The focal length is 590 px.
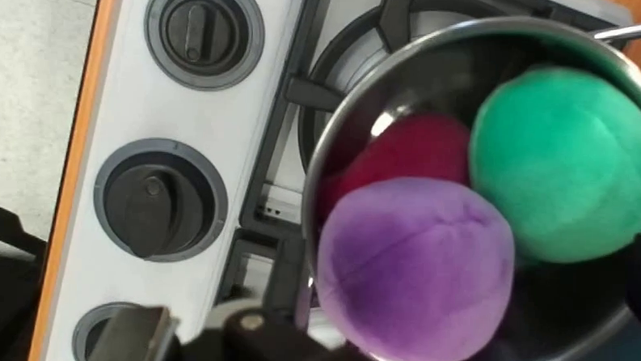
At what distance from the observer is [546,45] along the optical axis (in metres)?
0.175

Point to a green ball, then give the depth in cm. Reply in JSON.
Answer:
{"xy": [570, 163], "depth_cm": 15.7}

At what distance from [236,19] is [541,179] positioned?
0.142 m

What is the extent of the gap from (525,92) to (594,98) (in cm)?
1.9

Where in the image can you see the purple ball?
(415, 273)

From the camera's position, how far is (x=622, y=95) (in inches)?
6.46

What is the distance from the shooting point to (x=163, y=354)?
105mm

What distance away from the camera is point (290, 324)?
11.1 centimetres

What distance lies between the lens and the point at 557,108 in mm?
162

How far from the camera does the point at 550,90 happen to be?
0.166 metres

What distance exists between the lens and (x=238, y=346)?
4.27 inches

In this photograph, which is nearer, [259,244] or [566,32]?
[566,32]

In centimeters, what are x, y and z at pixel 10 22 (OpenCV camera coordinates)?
(-36.7, -18.8, 75.6)

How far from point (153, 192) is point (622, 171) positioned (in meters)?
0.180

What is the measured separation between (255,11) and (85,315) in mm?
159

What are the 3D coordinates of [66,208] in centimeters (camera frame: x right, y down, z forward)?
(-11.6, 1.3, 28.5)

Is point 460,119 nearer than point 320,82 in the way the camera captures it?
Yes

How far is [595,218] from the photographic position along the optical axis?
15.8 cm

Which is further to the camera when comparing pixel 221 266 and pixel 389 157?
pixel 221 266
